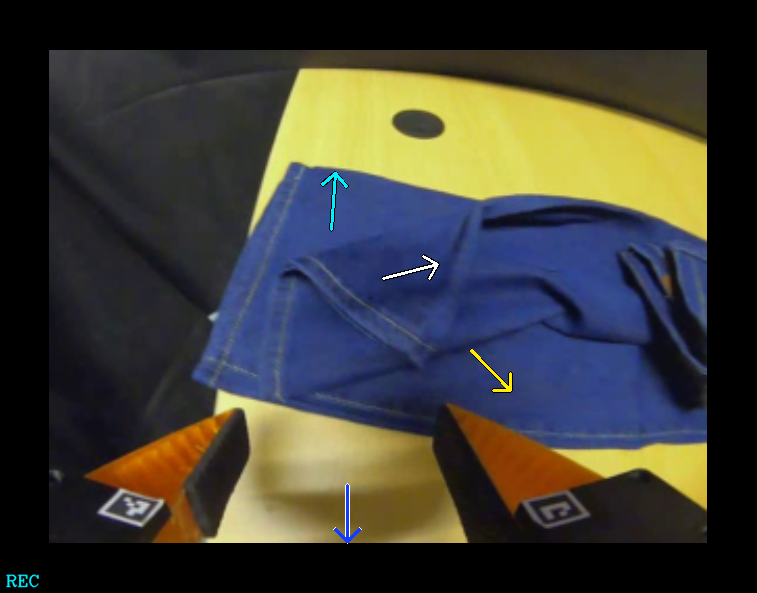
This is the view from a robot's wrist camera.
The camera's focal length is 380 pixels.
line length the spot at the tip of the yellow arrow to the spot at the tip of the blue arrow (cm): 16.0
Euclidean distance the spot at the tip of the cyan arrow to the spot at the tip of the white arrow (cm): 13.5
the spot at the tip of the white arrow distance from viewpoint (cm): 26.6
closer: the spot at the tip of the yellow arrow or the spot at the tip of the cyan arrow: spot at the tip of the yellow arrow
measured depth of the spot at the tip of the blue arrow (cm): 19.7
